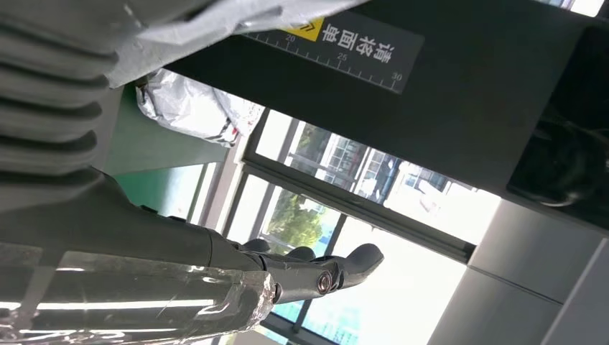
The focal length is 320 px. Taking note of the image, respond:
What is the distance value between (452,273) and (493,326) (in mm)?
475

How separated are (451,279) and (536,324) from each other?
2.087 feet

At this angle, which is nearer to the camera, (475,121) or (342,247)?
(475,121)

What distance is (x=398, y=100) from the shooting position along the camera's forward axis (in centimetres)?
28.1

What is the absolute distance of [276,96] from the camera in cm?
31.3

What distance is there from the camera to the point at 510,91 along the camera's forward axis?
0.844ft

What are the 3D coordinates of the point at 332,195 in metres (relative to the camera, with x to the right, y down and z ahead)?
(0.231, 0.211, 2.801)

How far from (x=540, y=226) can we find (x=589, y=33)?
258.1 cm

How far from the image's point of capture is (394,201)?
2.697 m

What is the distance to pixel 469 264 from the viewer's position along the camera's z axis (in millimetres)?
2492

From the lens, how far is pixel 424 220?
8.680 feet

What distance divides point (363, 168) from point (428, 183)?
541 millimetres

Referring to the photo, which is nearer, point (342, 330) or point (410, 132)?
point (410, 132)

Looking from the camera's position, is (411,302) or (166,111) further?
(411,302)

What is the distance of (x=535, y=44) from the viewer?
249 millimetres

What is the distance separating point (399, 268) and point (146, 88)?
104.73 inches

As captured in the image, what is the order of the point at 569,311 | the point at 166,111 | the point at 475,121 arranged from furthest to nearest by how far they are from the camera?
the point at 569,311, the point at 166,111, the point at 475,121

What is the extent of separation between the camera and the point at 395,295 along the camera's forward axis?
2722mm

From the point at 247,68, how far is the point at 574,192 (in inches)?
12.34

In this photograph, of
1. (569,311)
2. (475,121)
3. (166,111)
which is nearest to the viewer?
(475,121)

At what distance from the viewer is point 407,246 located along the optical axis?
8.747 feet

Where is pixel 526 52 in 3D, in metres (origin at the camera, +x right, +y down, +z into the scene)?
(0.173, -0.093, 0.251)

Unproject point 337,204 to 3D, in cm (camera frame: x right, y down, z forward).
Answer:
(27.2, 28.4, 277.7)
